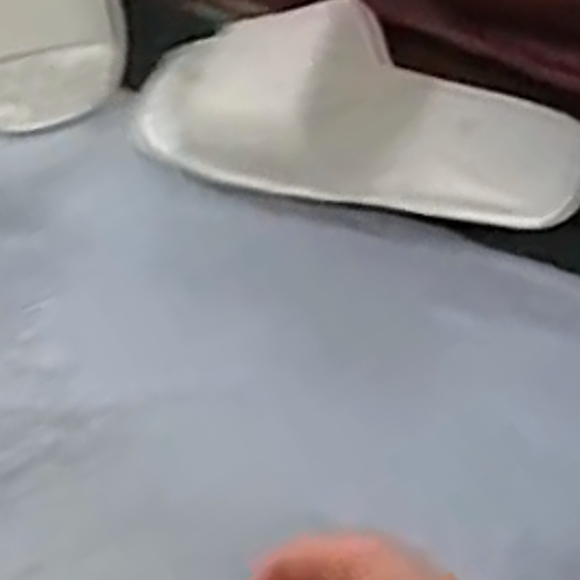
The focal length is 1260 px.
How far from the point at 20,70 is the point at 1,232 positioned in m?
0.11

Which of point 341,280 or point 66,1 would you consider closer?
point 341,280

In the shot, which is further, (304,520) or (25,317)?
(25,317)

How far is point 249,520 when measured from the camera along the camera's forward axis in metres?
0.64

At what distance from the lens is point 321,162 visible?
0.70 m

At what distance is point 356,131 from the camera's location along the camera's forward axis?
2.318 feet

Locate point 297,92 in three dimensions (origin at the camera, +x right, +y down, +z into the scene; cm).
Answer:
(0.5, -11.0, 70.1)

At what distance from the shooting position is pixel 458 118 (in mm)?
714

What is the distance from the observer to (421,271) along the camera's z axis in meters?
0.68

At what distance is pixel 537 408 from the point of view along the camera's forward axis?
0.64m

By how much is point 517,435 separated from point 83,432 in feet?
0.73

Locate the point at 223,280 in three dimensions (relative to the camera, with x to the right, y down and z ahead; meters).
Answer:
(-0.036, -0.005, 0.698)

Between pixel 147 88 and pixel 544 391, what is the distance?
12.11 inches

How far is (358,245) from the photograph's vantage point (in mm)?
691

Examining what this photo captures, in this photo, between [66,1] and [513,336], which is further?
[66,1]

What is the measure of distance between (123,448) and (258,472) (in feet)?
0.23

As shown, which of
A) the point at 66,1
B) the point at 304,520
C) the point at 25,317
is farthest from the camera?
the point at 66,1

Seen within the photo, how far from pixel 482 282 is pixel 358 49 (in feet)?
0.50

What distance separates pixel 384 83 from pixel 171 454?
0.802ft

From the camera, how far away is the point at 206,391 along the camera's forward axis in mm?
670

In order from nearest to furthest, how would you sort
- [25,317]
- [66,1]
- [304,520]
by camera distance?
[304,520] < [25,317] < [66,1]

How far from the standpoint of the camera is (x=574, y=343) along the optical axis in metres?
0.65

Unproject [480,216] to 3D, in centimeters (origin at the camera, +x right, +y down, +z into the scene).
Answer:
(10.3, -3.9, 67.3)
